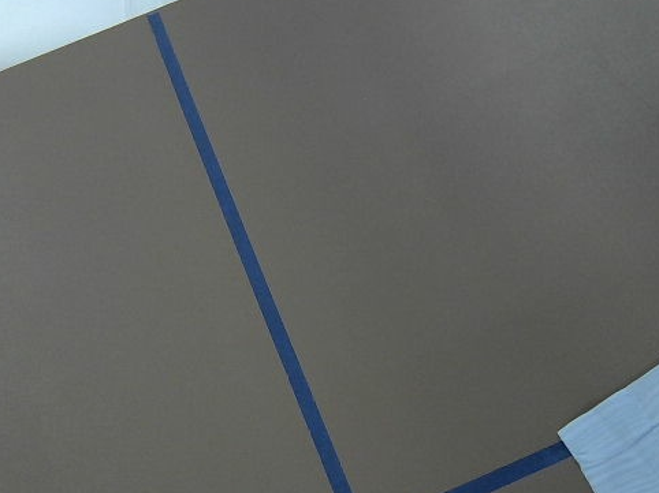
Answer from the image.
- Let me know the depth of the spot at pixel <317, 400>. Roughly is fine.
- 38cm
- Looking at this photo, what's the depth of the spot at pixel <69, 78>? Roughly is fine.
- 47cm
- Give the depth of the spot at pixel <536, 399> relative to the camera. Roughly is fine.
- 38cm
- Depth of the spot at pixel <521, 488> from the viewer? Roughly is fine.
- 36cm
- Any idea how far the spot at pixel <536, 399> is from the spot at pixel <69, 78>? Roughly is fine.
- 39cm
- What's the depth to the spot at pixel <429, 417>? Roughly is fine.
- 38cm
